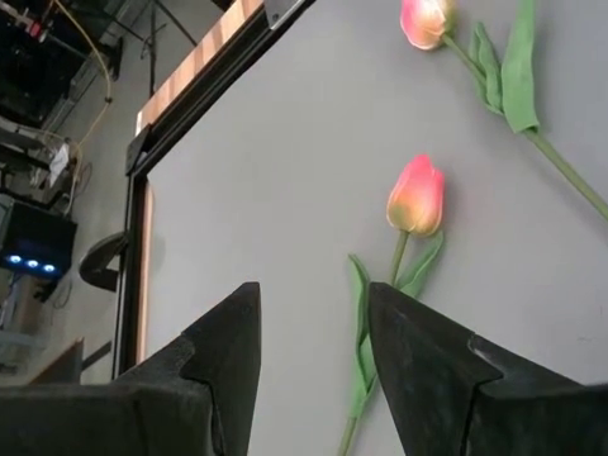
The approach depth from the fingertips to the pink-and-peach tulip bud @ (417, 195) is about 12.8 centimeters.
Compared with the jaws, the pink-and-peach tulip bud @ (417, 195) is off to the right.
